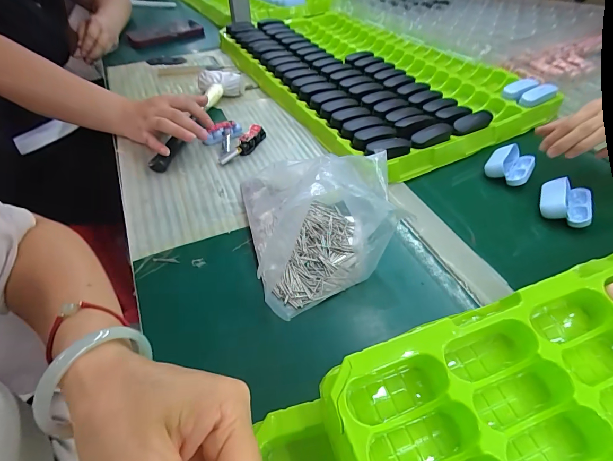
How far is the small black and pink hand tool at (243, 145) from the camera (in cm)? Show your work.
Edge pixels: (259, 125), (222, 165)
Real span parallel to the image plane ~ 7.9 cm
Apparent span = sqrt((259 - 222)**2 + (165 - 125)**2) = 54 px
Focal length ~ 340 px
Depth = focal length * real span / apparent span = 340 * 7.9 / 54 = 49.7 cm
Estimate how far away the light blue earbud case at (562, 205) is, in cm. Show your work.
Edge pixels: (539, 202), (592, 202)
Real span parallel to the image plane ~ 6.5 cm
Apparent span = 592 - 539 = 53 px
Depth = focal length * real span / apparent span = 340 * 6.5 / 53 = 41.7 cm
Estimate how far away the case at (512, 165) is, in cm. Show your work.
Edge pixels: (491, 153), (529, 178)
Real span parallel to the image plane ~ 6.1 cm
Apparent span = sqrt((529 - 491)**2 + (178 - 153)**2) = 45 px
Depth = focal length * real span / apparent span = 340 * 6.1 / 45 = 46.1 cm
